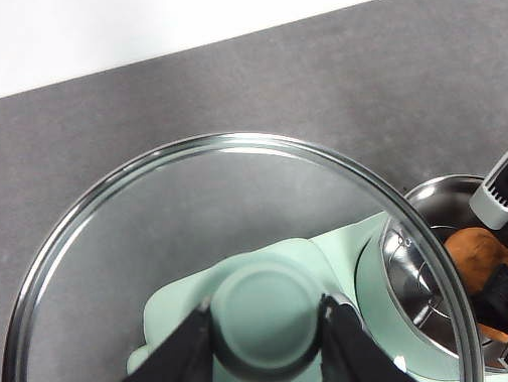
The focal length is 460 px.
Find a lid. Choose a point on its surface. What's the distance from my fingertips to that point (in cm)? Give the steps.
Where the fingertips would meet: at (269, 314), depth ≈ 12.3 cm
Lid: at (264, 220), depth ≈ 50.2 cm
Forward = object depth - fingertip depth = 50.2 - 12.3 = 37.9 cm
Right of the fingertips ≈ -0.3 cm
Down from the fingertips ≈ -1.3 cm
Straight-line distance = sqrt(forward^2 + right^2 + down^2) = sqrt(37.9^2 + (-0.3)^2 + (-1.3)^2) = 37.9 cm
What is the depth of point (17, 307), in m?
0.15
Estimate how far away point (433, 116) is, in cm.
58.5
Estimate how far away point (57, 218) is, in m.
0.49
